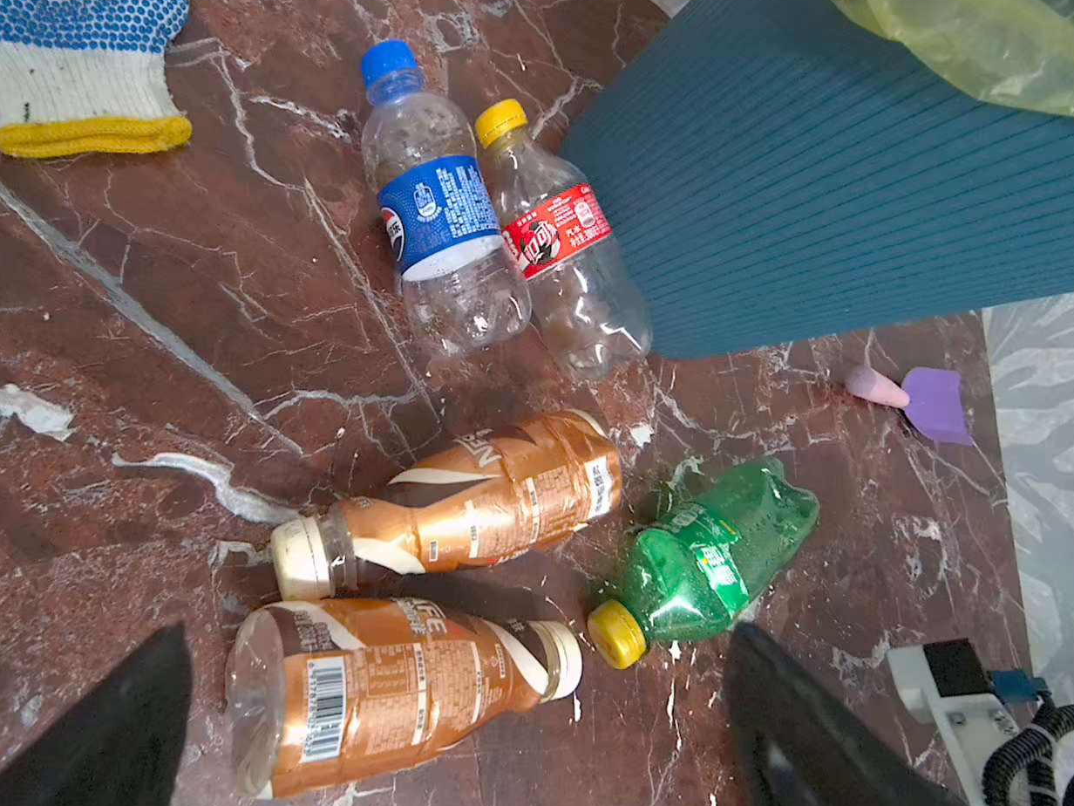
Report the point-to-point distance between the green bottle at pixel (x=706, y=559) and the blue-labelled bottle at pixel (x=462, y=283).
Roughly 201 millimeters
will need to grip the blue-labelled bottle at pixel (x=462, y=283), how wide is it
Roughly 52 millimeters
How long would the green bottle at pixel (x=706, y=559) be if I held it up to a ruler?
Roughly 152 millimeters
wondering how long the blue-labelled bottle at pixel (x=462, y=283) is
Roughly 156 millimeters
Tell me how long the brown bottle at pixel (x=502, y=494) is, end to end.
Roughly 165 millimeters
